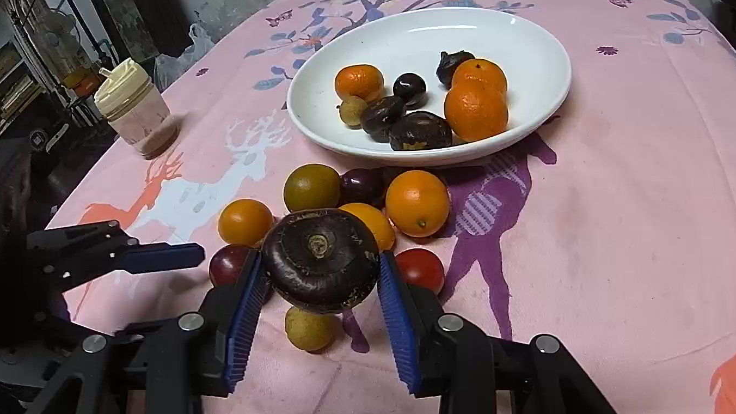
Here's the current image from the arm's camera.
**If this shot were displayed unmirrored, unlike a selfie preview, is the dark brown round fruit at (320, 267) on the right or left of the lidded cream cup?**
right

**Which side of the lidded cream cup, left or right in the image, would need padding to protect it from a sideways knock against the dark brown round fruit at (320, 267)?**
right

**Suppose a cable pulls the lidded cream cup and the dark brown round fruit at (320, 267) toward the lens at the same speed. Does the lidded cream cup arrive first?**
no

**Should the photographer's focus distance for the lidded cream cup be set nearer or farther compared with that for the dark brown round fruit at (320, 267)?**
farther

